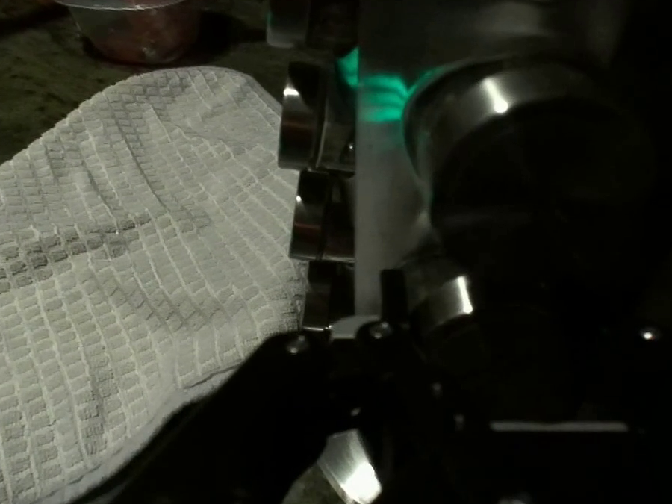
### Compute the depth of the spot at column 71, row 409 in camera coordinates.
34.1 centimeters.

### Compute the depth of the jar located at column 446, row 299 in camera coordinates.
13.3 centimeters.

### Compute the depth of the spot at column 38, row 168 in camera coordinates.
48.7 centimeters.

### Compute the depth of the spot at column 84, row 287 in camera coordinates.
41.3 centimeters.

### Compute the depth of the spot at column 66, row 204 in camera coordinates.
46.0 centimeters.

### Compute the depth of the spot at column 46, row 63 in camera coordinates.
67.4 centimeters.

